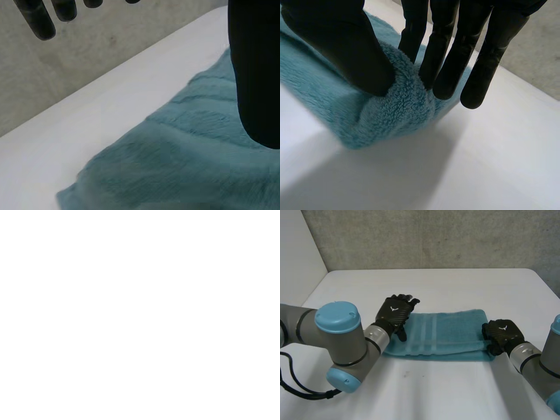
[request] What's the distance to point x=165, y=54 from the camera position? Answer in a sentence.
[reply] In camera coordinates, point x=165, y=54 has a depth of 65.8 cm.
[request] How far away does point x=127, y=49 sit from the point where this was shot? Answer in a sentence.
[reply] From the viewpoint of this photo, point x=127, y=49 is 72.7 cm away.
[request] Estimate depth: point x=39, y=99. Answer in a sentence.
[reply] Along the camera's viewing axis, point x=39, y=99 is 61.1 cm out.
